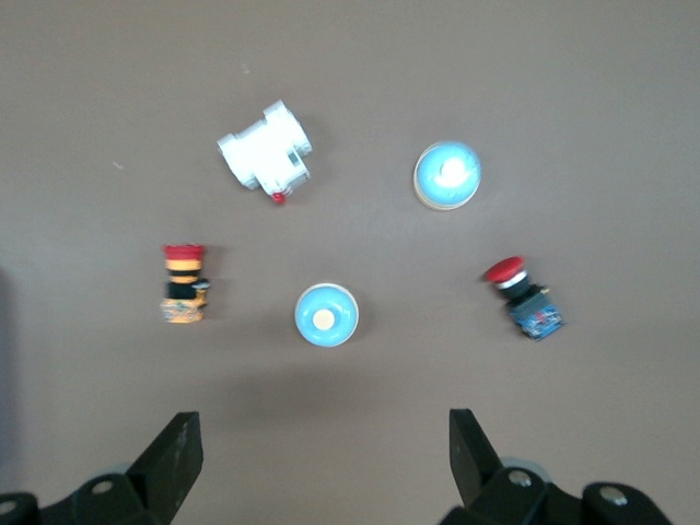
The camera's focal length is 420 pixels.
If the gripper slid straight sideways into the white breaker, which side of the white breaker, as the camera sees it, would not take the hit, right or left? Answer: Left.
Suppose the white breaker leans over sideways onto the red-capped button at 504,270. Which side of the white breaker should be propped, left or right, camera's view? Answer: Right.
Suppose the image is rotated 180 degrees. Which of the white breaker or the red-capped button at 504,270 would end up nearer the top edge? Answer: The red-capped button.
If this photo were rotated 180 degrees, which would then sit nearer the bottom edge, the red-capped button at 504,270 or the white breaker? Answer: The white breaker.
